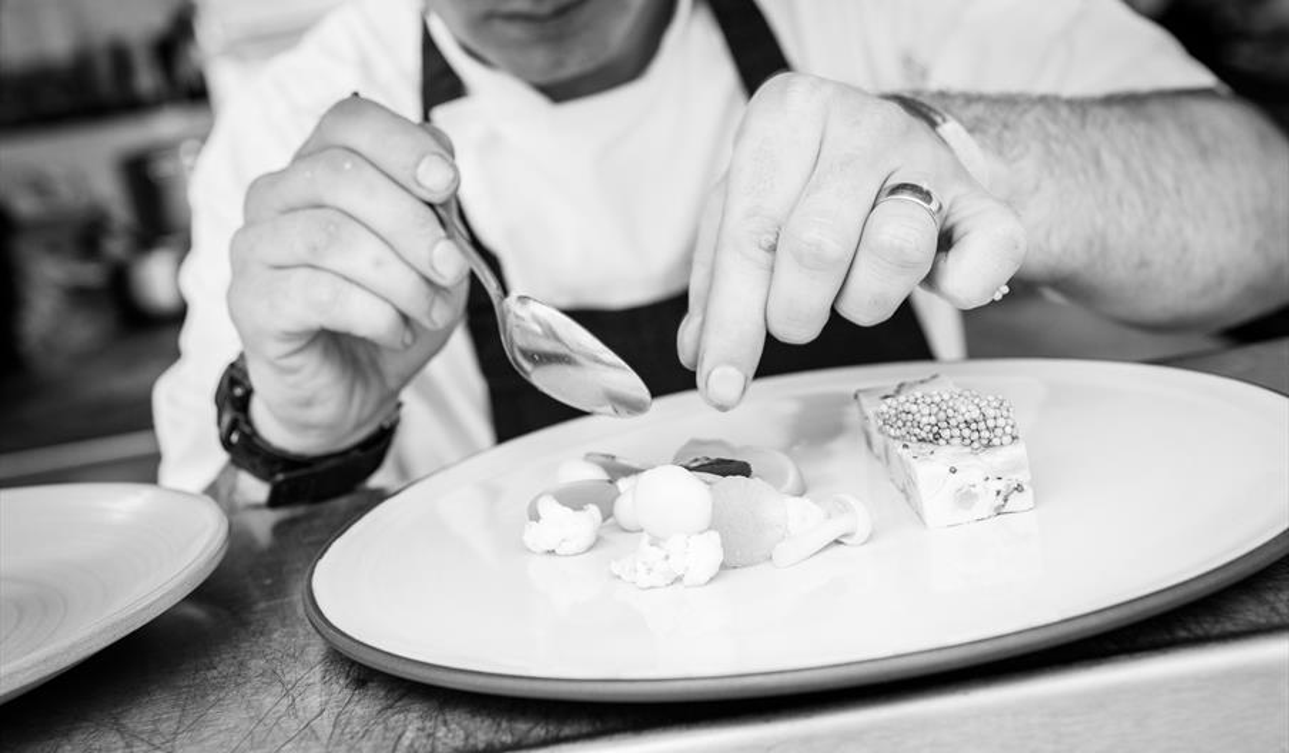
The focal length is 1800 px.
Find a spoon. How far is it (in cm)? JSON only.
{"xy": [552, 341], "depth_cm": 56.6}
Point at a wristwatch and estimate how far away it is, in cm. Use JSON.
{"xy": [285, 464], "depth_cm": 65.1}
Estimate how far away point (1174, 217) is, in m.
0.699
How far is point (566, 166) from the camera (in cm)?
82.1
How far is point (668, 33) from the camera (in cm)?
83.6
